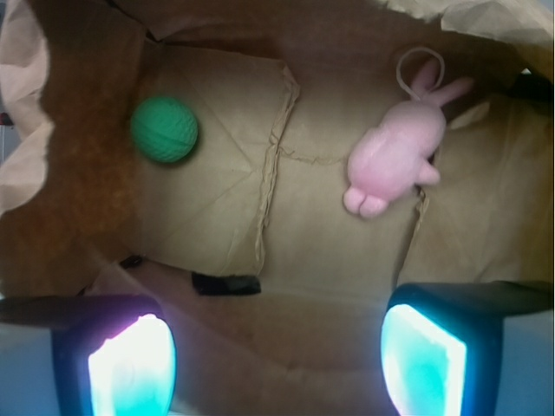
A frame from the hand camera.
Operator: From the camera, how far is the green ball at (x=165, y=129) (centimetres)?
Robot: 17.2 centimetres
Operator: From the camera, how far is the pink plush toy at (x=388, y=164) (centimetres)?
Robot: 16.4 centimetres
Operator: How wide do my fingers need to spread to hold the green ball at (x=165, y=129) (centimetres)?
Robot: 4.0 centimetres
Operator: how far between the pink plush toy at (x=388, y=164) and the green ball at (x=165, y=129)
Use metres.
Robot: 0.134 metres
